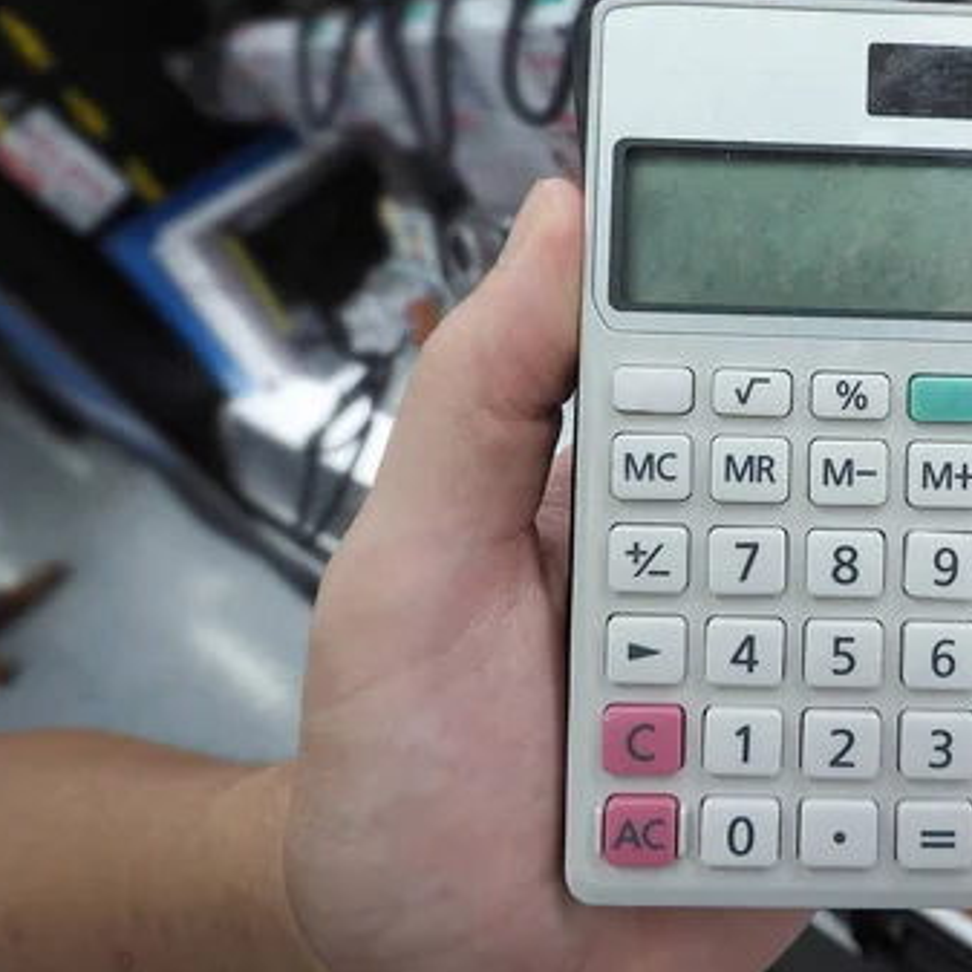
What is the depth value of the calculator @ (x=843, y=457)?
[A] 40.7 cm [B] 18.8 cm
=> [B]
